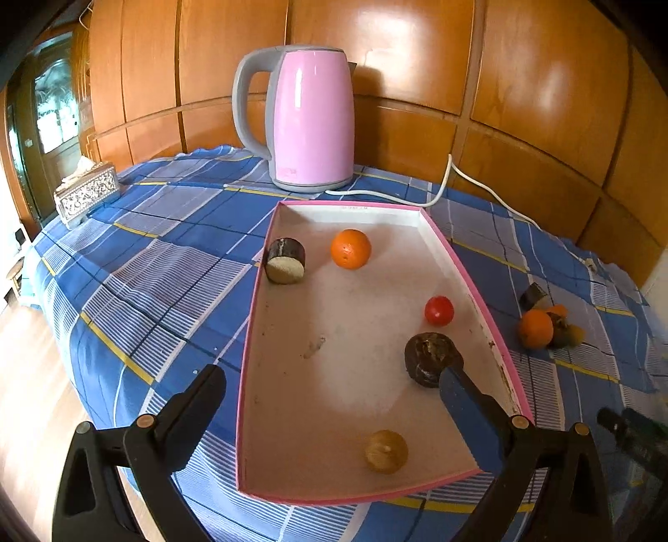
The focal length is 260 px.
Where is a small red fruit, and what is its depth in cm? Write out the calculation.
Pixel: (439, 309)
Edge pixels: (439, 295), (439, 327)
Apparent size = 327 - 295 = 32 px
Actual size: about 2.6 cm
Distance from the camera = focal length * actual size / apparent size = 260 * 2.6 / 32 = 21.1 cm
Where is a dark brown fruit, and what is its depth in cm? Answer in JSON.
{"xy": [430, 357], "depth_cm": 15.9}
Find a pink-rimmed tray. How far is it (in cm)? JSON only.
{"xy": [254, 316], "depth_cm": 17.7}
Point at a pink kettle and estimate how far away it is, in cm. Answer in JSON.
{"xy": [311, 116], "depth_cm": 29.8}
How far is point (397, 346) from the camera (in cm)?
19.1
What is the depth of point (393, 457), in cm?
11.4
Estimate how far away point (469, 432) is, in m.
0.072
